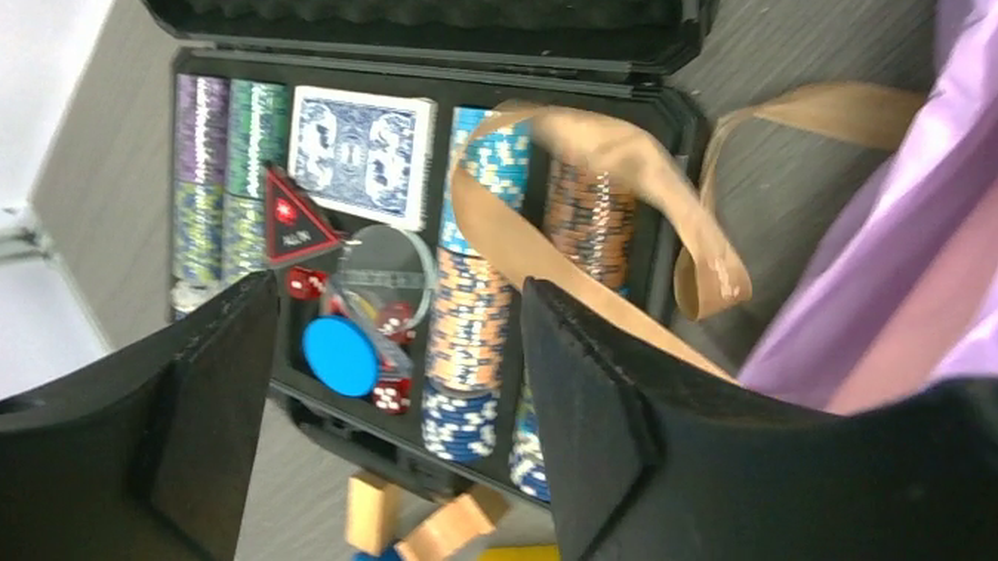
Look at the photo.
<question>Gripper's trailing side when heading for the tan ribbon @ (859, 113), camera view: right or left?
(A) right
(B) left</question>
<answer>B</answer>
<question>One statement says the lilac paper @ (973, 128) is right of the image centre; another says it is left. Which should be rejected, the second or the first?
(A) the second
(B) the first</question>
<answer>A</answer>
